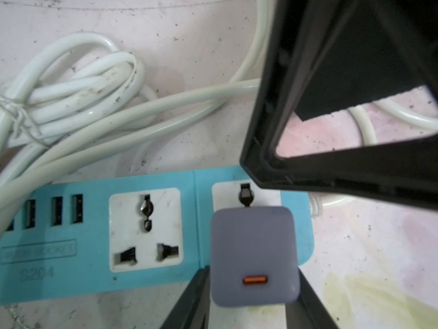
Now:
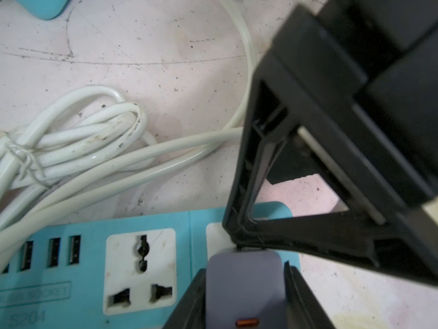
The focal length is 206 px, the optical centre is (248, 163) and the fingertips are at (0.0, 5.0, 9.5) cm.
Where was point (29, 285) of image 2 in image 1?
[35, 242]
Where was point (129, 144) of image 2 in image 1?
[127, 99]
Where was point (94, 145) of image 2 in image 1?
[89, 99]
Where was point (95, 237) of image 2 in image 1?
[97, 196]
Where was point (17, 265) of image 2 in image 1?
[22, 223]
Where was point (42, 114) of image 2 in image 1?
[29, 63]
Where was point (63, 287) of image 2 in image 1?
[69, 245]
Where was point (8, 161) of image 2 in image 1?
out of view
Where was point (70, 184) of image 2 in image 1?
[67, 142]
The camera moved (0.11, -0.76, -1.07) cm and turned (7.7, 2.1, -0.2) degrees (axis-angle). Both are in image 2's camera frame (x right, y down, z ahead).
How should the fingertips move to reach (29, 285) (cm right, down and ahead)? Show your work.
In image 1: (35, 242)
Lens distortion: small
With the camera's turn undone = (35, 242) rotated by (-7.7, -2.1, 0.2) degrees = (3, 279)
Parallax in x = 3 - 29 = -26 px
Pixels from centre = 3 - 248 = -245 px
Depth = (focal length * move right - pixels from centre * move ahead) / parallax = (206 * 0.11 - (-245) * (-1.07)) / (-26) = (22.66 - 262.15) / (-26) = -239.49 / (-26) = 9.2 cm
Right of the camera ~ -9.8 cm
Down from the camera ~ 5.1 cm
Offset = (right, down, depth) - fingertips = (-9.8, 5.1, 9.2) - (0.0, 5.0, 9.5) = (-9.8, 0.1, -0.3) cm
Between the fingers? no
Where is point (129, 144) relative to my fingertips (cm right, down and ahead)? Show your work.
In image 1: (127, 99)
Lens distortion: small, but non-square pixels can throw off triangulation
Depth ~ 12.6 cm
Right of the camera = (x - centre x) * depth / focal length = (129 - 248) * 12.6 / 206 = -7.3 cm
Down from the camera = (y - centre y) * depth / focal length = (144 - 163) * 12.6 / 206 = -1.2 cm
Offset = (right, down, depth) - fingertips = (-7.3, -1.2, 12.6) - (0.0, 5.0, 9.5) = (-7.3, -6.2, 3.1) cm
Between the fingers? no
